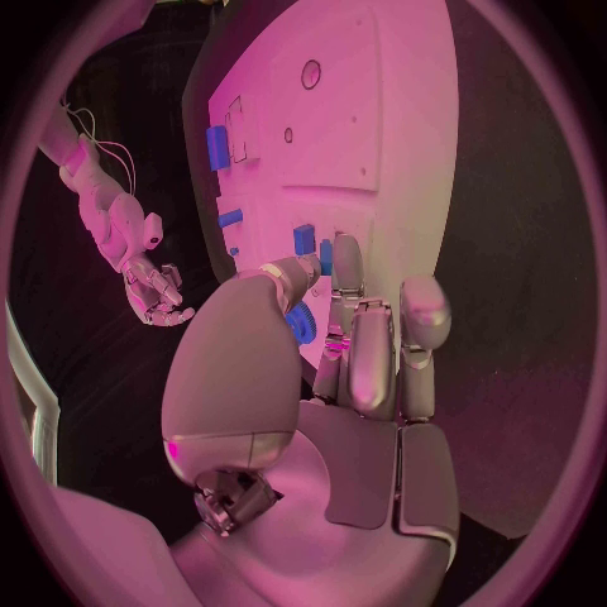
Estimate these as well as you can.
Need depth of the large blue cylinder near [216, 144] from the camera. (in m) approx. 0.199 metres
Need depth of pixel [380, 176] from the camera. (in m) approx. 0.103 metres
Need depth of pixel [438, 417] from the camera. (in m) approx. 0.146 metres
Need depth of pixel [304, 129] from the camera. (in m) approx. 0.119 metres
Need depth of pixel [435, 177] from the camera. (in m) approx. 0.078 metres
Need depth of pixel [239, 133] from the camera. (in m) approx. 0.163 metres
